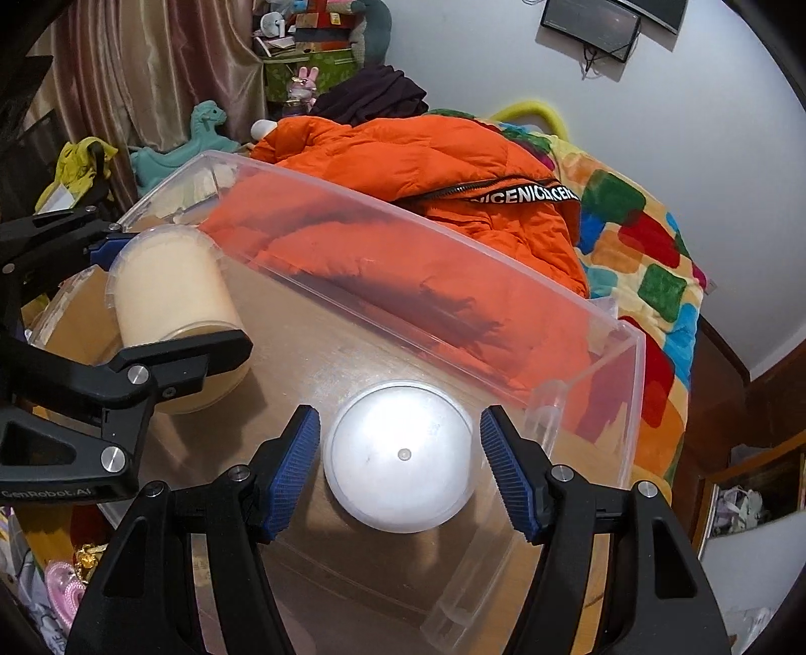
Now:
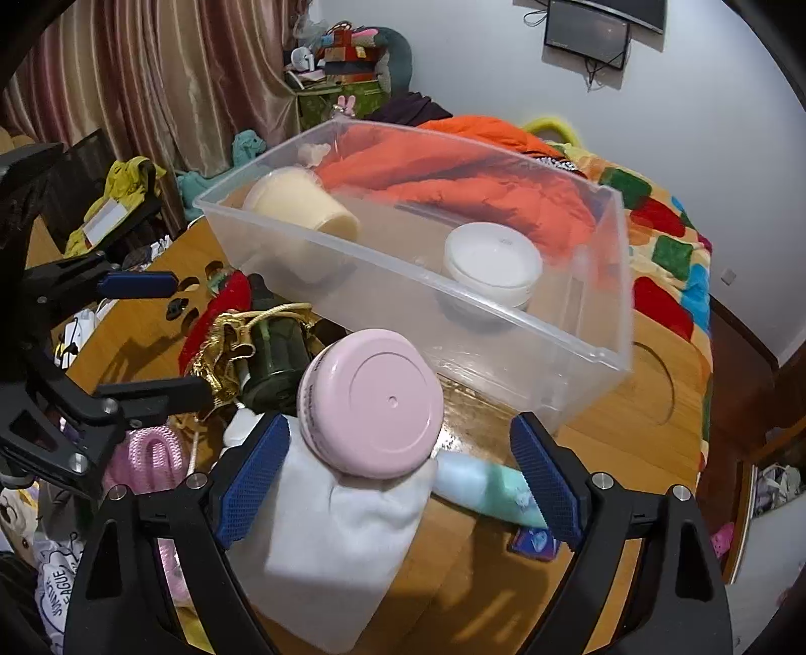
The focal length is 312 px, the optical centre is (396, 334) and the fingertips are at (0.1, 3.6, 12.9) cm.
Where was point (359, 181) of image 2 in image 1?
[261, 225]
